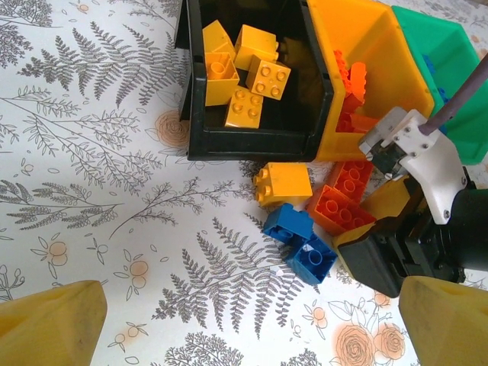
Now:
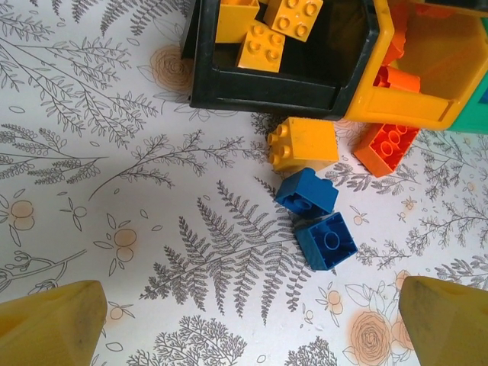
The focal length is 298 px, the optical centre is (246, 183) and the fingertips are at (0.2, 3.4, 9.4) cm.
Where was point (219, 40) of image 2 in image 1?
[210, 103]
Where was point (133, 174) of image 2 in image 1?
[143, 216]
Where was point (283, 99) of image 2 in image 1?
[262, 148]
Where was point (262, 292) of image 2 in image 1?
[255, 310]
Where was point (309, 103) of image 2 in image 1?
[284, 150]
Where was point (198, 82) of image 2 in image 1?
[193, 141]
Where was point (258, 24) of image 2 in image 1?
[240, 89]
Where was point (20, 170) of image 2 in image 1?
[56, 218]
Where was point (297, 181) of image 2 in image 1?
[278, 215]
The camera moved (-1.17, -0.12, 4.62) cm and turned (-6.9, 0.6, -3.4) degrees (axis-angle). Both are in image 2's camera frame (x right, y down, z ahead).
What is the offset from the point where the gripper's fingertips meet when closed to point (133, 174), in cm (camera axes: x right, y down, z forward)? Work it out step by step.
In image 1: (143, 216)
Lens distortion: small
Without the rotation = (143, 216) rotated by (6.9, -0.6, 3.4) degrees = (139, 174)
Parallax in x = 139 - 133 = 6 px, too small to triangulate
Depth by eye: about 19.3 cm
Right of the camera = (x - centre x) * depth / focal length = (133 - 246) * 19.3 / 298 = -7.3 cm
Down from the camera = (y - centre y) * depth / focal length = (174 - 183) * 19.3 / 298 = -0.6 cm
From the fingertips = (right, down, depth) - fingertips = (-7.3, -0.6, 19.3) - (0.2, 3.4, 9.4) = (-7.5, -4.0, 9.9) cm
Would closing now pinch that exact spot? no
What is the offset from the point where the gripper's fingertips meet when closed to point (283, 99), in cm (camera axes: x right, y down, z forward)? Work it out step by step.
In image 1: (262, 148)
Lens distortion: small
Without the rotation = (262, 148) rotated by (6.9, -0.6, 3.4) degrees = (262, 112)
Parallax in x = 262 - 283 = -21 px
Pixels from centre = 262 - 246 = 16 px
Depth = (focal length * move right - pixels from centre * move ahead) / parallax = (298 * (-1.17) - 16 * 4.62) / (-21) = (-348.66 - 73.92) / (-21) = -422.58 / (-21) = 20.1 cm
Right of the camera = (x - centre x) * depth / focal length = (283 - 246) * 20.1 / 298 = 2.5 cm
Down from the camera = (y - centre y) * depth / focal length = (99 - 183) * 20.1 / 298 = -5.7 cm
From the fingertips = (right, down, depth) - fingertips = (2.5, -5.7, 20.1) - (0.2, 3.4, 9.4) = (2.3, -9.1, 10.7) cm
Would closing now pinch that exact spot? no
